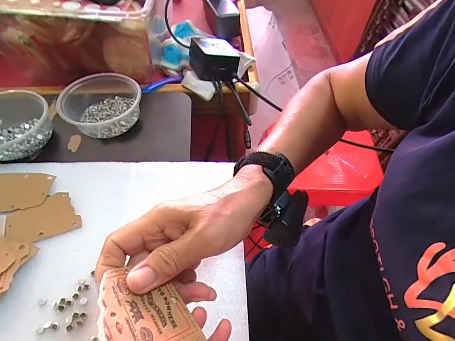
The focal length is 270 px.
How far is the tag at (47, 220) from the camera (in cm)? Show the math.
Edge pixels: (4, 235), (74, 207)
True size ~ 8.8 cm
Apparent size = sqrt((74 - 4)**2 + (235 - 207)**2) = 75 px
Distance from the camera = focal length * true size / apparent size = 270 * 8.8 / 75 = 31.7 cm
